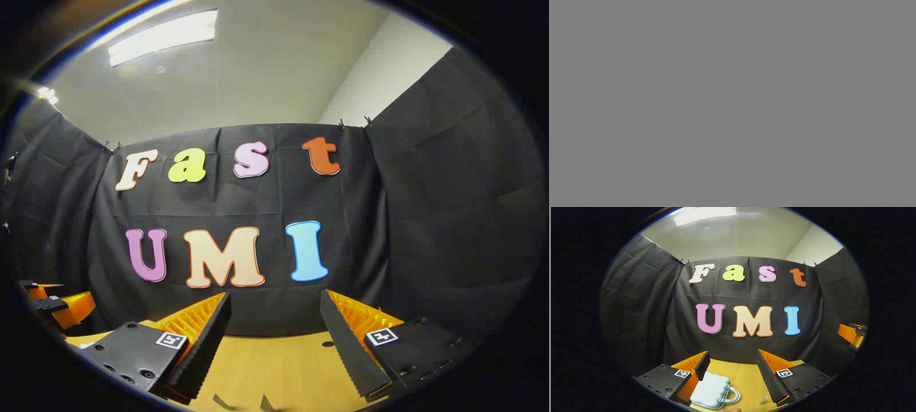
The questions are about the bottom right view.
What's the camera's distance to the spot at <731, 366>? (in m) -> Roughly 0.605m.
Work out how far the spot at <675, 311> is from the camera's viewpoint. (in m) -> About 0.825m from the camera.
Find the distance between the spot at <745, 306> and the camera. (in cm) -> 70.4cm from the camera.
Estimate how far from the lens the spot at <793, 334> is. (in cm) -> The camera is 65.5cm from the spot at <793, 334>.
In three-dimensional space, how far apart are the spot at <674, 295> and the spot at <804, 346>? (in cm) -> Roughly 147.1cm in a straight line.
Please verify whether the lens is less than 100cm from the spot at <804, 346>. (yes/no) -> yes
